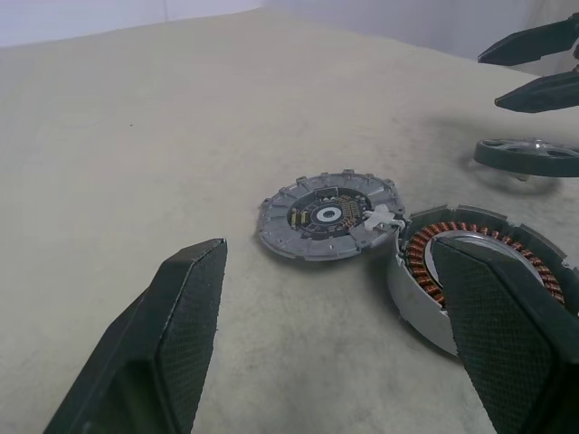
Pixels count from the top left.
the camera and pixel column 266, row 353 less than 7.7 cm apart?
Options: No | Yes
No
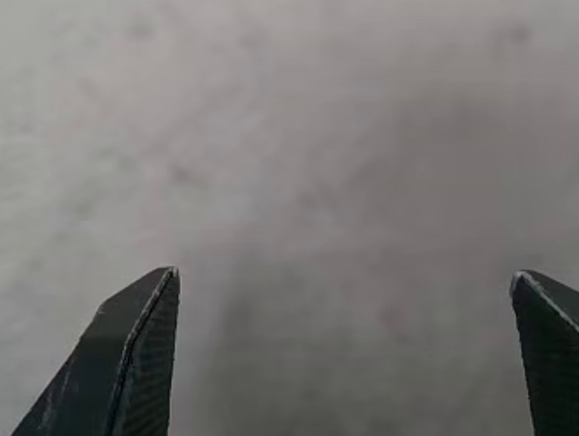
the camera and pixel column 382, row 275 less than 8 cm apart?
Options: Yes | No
No
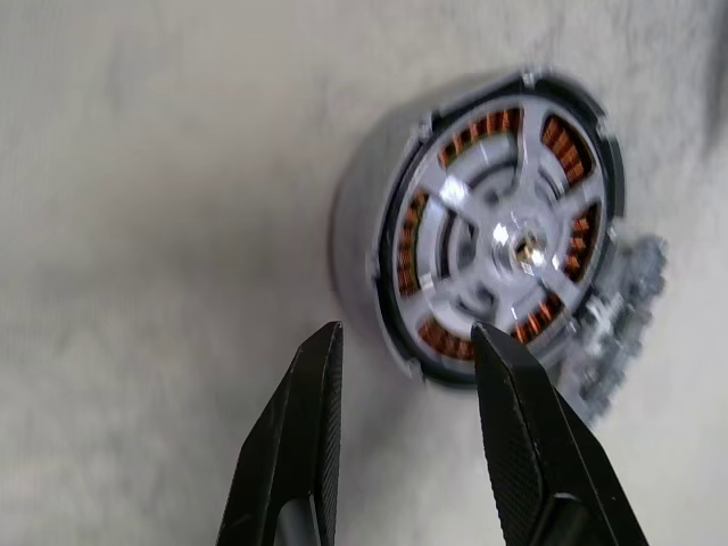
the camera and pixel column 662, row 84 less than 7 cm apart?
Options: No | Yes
No
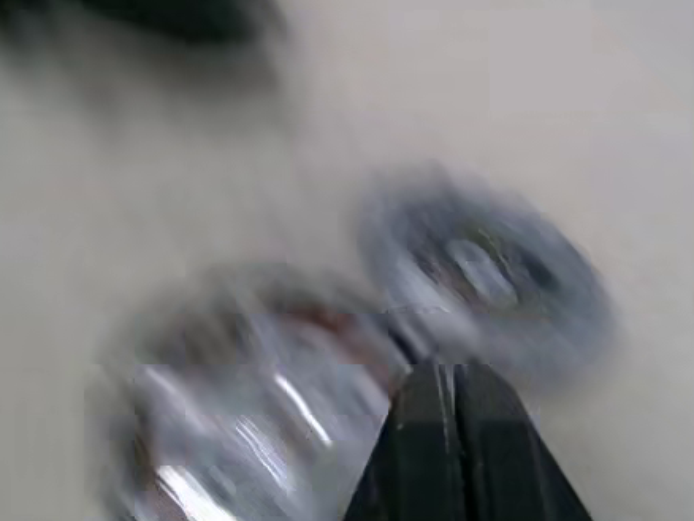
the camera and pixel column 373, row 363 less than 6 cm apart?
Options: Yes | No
No
